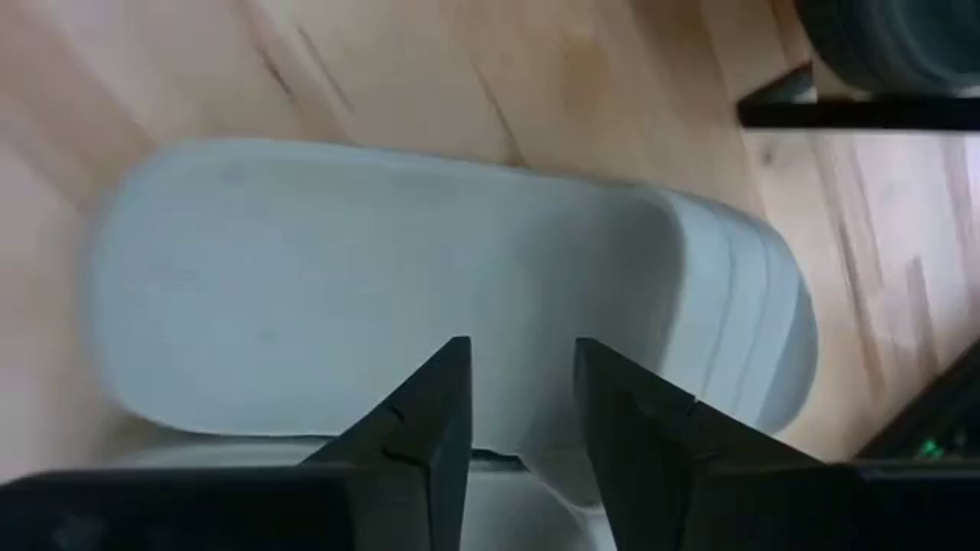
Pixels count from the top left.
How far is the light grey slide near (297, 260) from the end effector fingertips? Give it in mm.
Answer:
Approximately 72 mm.
